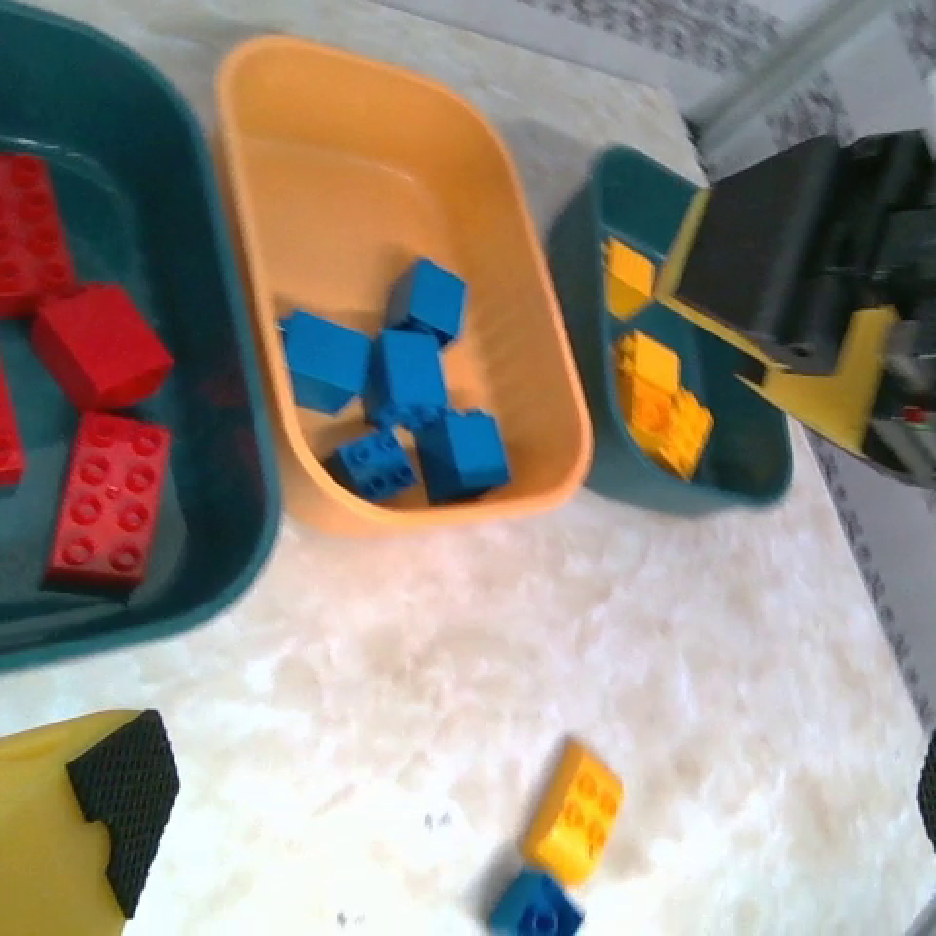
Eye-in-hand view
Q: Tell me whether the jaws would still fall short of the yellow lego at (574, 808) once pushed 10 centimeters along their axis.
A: yes
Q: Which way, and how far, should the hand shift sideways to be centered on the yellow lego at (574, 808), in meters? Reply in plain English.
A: The side offset from the fingertips to the yellow lego at (574, 808) works out to 0.014 meters to the right.
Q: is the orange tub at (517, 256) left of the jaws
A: yes
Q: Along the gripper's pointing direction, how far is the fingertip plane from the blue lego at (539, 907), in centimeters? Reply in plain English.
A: The forward distance from the fingertips along the gripper's pointing direction to the blue lego at (539, 907) is 15.5 centimeters.
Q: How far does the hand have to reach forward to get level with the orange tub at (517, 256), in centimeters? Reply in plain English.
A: Along the tool axis, the orange tub at (517, 256) sits beyond the tool tip by 36.4 centimeters.
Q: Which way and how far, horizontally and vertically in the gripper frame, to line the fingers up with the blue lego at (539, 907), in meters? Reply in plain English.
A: To line the gripper up with the blue lego at (539, 907) in its own frame, it should move 0.003 meters to the left and 0.256 meters down.
